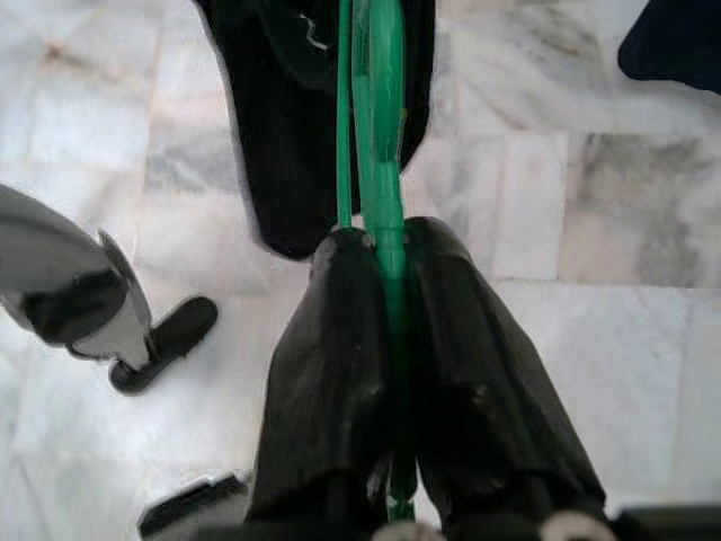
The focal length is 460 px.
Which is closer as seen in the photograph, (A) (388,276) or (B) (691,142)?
(A) (388,276)

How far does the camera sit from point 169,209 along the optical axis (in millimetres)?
780

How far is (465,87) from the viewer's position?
87.4cm

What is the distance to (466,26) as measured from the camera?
0.928m

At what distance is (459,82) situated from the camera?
0.877 m

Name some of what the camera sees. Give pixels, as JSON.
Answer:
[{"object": "green hanger", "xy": [375, 68]}]

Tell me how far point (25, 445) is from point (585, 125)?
3.501ft

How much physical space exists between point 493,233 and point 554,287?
0.131m

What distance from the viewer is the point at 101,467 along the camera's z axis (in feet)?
2.113

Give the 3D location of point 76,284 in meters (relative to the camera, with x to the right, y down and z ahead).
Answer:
(-0.232, 0.017, 0.371)

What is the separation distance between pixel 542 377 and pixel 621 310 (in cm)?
77.0

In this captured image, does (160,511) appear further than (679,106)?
No

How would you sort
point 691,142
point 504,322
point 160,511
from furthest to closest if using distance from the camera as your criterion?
point 691,142 → point 160,511 → point 504,322

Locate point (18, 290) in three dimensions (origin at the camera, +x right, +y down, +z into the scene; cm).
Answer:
(-25.5, 2.0, 34.0)

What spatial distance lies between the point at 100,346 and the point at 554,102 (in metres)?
0.854

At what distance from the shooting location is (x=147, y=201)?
78.6cm

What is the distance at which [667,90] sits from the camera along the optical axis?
0.879 metres

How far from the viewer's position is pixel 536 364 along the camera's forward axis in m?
0.065
